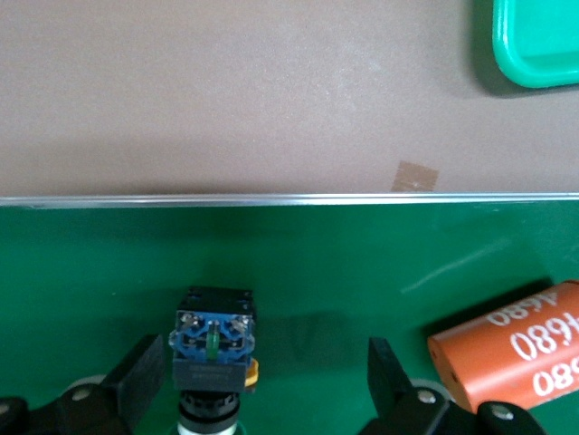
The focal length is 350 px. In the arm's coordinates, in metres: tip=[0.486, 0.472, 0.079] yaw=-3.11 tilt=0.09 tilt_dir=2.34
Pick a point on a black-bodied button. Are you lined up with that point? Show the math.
Black-bodied button: pixel (214, 349)
Where the gripper would land: (268, 328)
Offset right in the image ≈ -0.024 m
Offset up in the image ≈ 0.006 m (measured in the arm's xy plane; from this camera angle, the point appears below the landing spot)
Image right, in the arm's axes = (cos(yaw), sin(yaw)) = (cos(-3.11), sin(-3.11)) = (-1.000, -0.032)
Image up, in the arm's axes = (-sin(yaw), cos(yaw)) = (0.032, -1.000)
Move = offset right × image right + offset up × image up = -0.024 × (-1.000, -0.032) + 0.006 × (0.032, -1.000) = (0.024, -0.005) m
Target = tip + move = (0.486, 0.472) + (0.024, -0.005) = (0.510, 0.467) m
Length of the move = √(0.024² + (-0.005)²) = 0.025 m
Lined up (within 0.02 m)? 0.025 ≥ 0.02, so no
